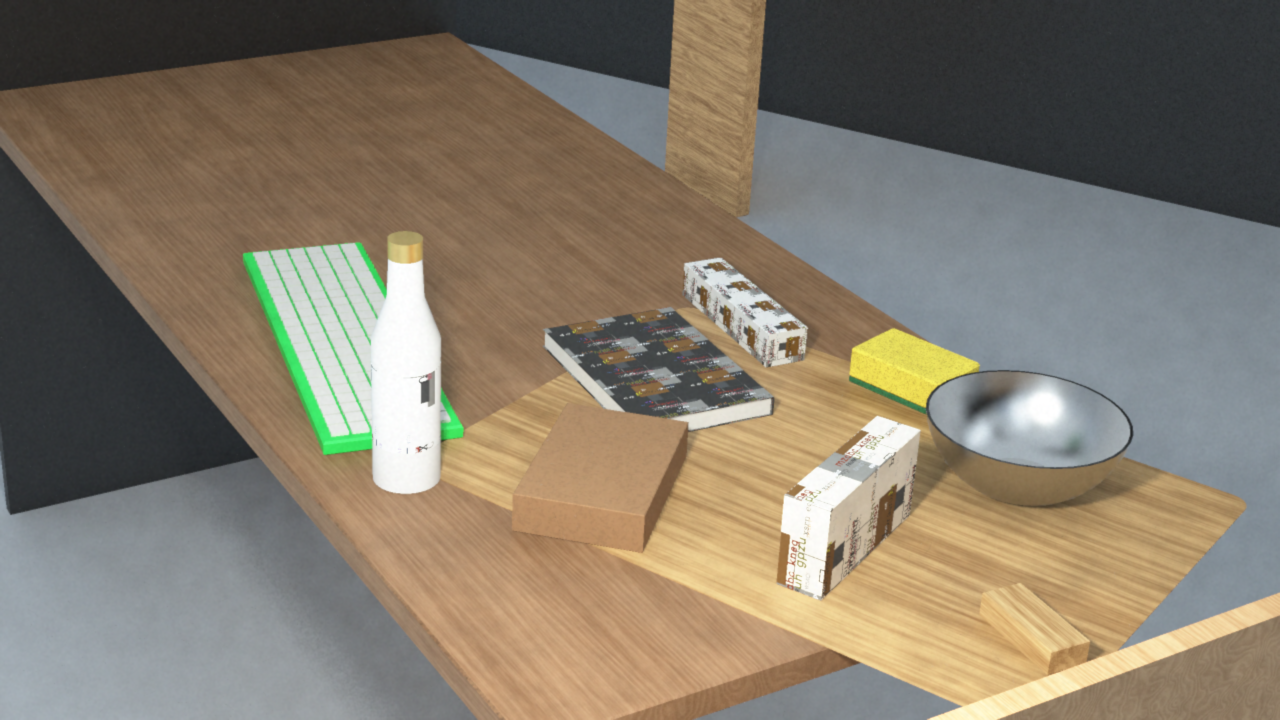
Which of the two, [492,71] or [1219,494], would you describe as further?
[492,71]

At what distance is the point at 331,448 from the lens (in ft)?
5.897

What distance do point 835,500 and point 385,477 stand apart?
40.7cm

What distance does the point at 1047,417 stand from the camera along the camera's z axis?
186.3 centimetres

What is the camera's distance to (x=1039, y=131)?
4.264 meters

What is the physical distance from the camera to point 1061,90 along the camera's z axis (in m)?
4.205

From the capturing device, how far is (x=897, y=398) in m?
1.943

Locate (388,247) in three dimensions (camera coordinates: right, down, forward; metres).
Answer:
(-0.211, -0.094, 1.666)

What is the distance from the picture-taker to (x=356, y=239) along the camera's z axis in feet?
7.337

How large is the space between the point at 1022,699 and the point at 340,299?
1.007 m

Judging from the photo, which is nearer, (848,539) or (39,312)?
(848,539)

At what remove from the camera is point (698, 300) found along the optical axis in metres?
2.109

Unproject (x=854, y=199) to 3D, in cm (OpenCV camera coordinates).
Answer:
(44.3, -33.2, 411.4)

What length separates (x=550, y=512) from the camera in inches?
66.26

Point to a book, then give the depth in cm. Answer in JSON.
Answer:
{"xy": [657, 369], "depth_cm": 194.0}

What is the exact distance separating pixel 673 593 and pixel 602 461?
162 mm

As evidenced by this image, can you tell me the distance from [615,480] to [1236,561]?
4.983 feet

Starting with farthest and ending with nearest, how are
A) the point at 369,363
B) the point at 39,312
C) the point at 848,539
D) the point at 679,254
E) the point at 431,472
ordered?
the point at 39,312, the point at 679,254, the point at 369,363, the point at 431,472, the point at 848,539
